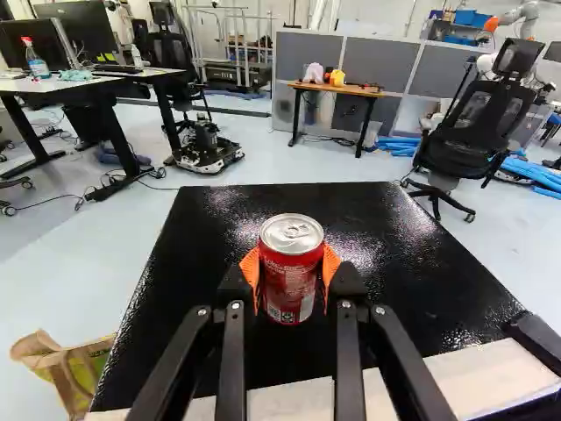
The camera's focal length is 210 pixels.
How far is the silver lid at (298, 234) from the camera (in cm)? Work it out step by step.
Actual size ≈ 5.4 cm
Edges: (259, 234), (323, 234)
Size in the image = 323 − 259 = 64 px
Depth = focal length × actual size ÷ size in the image = 210 × 5.4 ÷ 64 = 17.7 cm
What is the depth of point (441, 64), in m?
2.381
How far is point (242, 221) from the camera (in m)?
0.348
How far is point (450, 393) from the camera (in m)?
0.182
